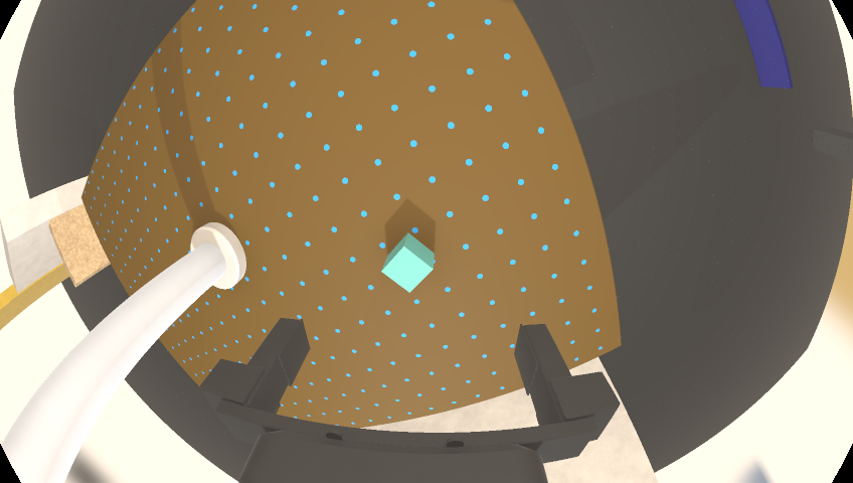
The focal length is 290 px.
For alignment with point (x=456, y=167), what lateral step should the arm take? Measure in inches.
1.3 in to the right
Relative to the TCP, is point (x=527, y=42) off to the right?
Yes
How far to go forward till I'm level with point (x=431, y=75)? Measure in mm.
Approximately 176 mm
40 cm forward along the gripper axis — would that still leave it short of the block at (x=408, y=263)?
No
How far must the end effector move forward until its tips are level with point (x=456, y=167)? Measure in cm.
Approximately 17.9 cm
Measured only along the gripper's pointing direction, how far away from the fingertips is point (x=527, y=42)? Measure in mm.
Approximately 172 mm
